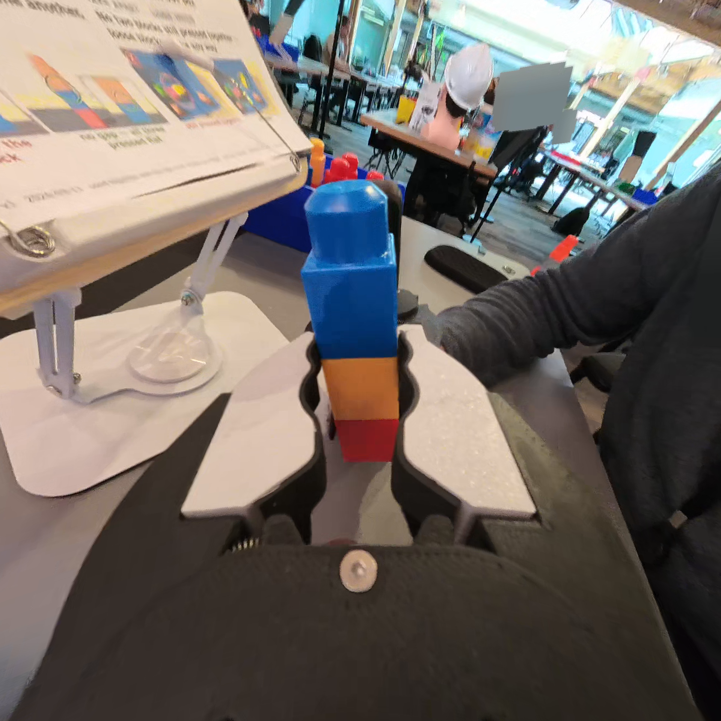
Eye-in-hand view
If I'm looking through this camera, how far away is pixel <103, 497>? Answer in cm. Approximately 20.3 centimetres.
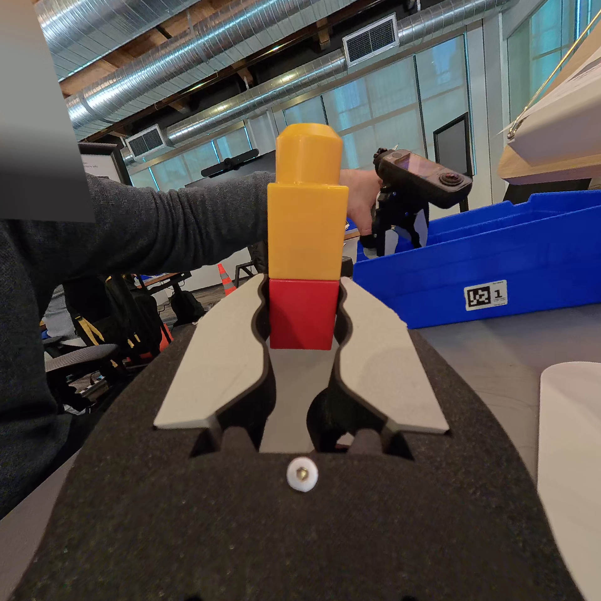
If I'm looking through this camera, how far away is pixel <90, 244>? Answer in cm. Approximately 35.7 centimetres.
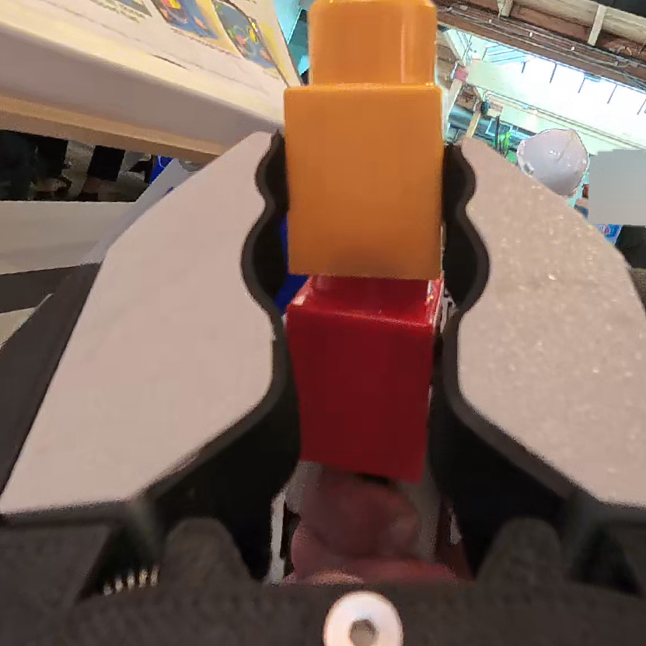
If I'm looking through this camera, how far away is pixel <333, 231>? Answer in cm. Approximately 12.5 centimetres.
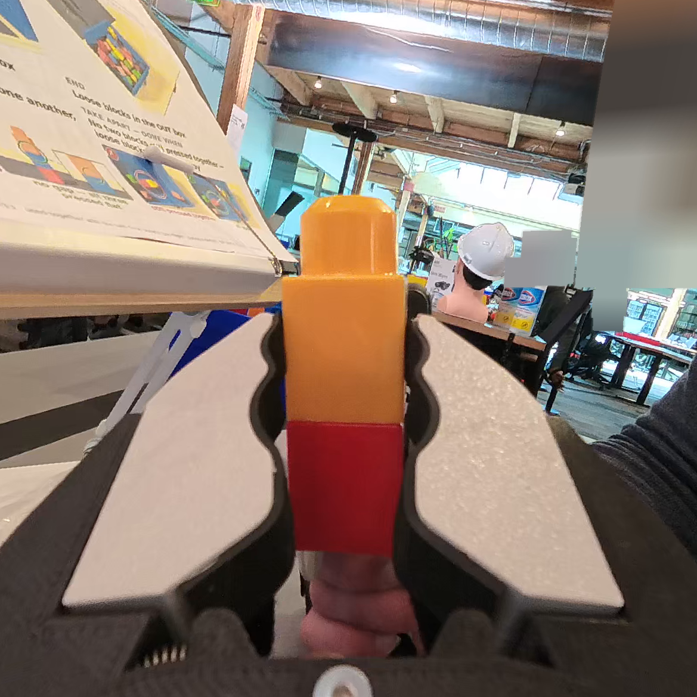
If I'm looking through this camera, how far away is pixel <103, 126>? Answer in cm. Approximately 24.8 centimetres.
